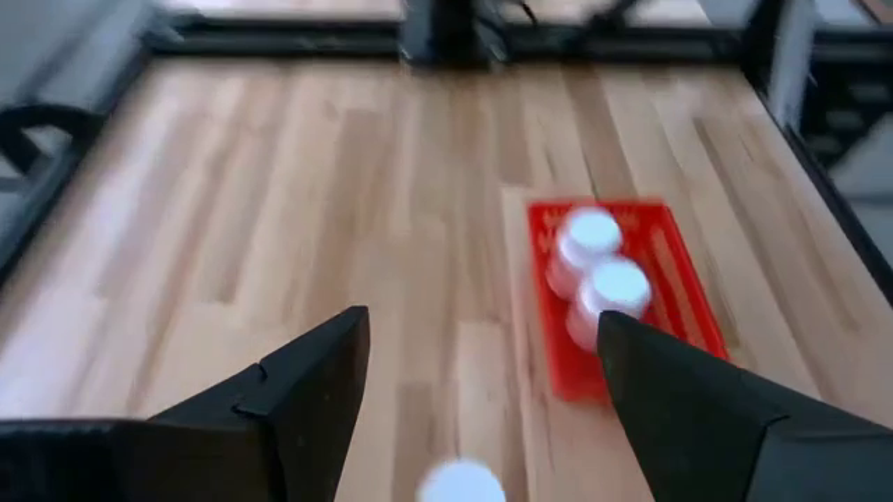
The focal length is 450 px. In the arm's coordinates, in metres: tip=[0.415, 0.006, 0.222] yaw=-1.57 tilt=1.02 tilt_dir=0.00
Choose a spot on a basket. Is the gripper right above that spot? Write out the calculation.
Basket: pixel (692, 301)
Where the gripper would land: (469, 481)
Offset right in the picture ≈ 0.160 m
Offset up in the picture ≈ 0.116 m
Picture right, in the arm's axes = (cos(yaw), sin(yaw)) = (cos(-1.57), sin(-1.57)) = (0.001, -1.000)
Picture up, in the arm's axes = (-sin(yaw), cos(yaw)) = (1.000, 0.001)
Move = offset right × picture right + offset up × picture up = 0.160 × (0.001, -1.000) + 0.116 × (1.000, 0.001) = (0.116, -0.160) m
Target = tip + move = (0.415, 0.006) + (0.116, -0.160) = (0.531, -0.154) m
Length of the move = √(0.116² + (-0.160)²) = 0.198 m
Lined up (within 0.02 m)? 0.198 ≥ 0.02, so no
